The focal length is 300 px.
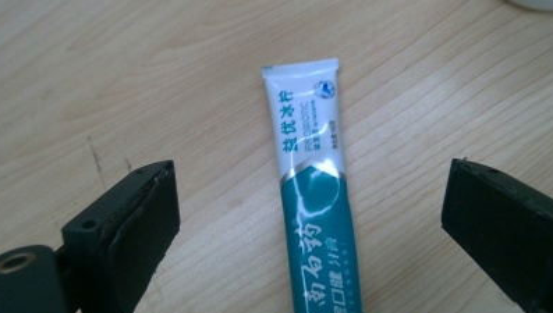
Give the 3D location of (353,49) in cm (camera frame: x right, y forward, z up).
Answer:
(4.8, 18.7, 6.7)

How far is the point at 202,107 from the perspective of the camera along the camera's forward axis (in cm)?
20.0

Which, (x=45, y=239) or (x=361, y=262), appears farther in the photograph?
(x=45, y=239)

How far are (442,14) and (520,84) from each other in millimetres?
59

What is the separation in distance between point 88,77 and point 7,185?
9.8 centimetres

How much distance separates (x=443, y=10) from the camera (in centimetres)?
18.1

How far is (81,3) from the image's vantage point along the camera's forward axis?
0.807 feet

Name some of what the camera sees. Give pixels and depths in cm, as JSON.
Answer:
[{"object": "toothpaste tube", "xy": [314, 198], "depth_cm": 15.2}]

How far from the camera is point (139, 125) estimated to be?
0.681ft

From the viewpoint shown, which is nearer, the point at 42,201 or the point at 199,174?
the point at 199,174

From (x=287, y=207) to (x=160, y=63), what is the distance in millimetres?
143

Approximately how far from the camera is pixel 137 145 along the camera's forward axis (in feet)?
0.671

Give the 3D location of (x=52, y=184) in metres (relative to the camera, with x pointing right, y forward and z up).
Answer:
(-0.158, 0.212, -0.020)

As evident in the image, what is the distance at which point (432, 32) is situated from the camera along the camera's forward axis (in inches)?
7.05

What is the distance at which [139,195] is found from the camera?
7.4 centimetres

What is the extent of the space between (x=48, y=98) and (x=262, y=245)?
20.1 centimetres

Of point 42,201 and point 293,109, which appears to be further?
point 42,201

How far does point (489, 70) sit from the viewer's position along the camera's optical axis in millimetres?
167
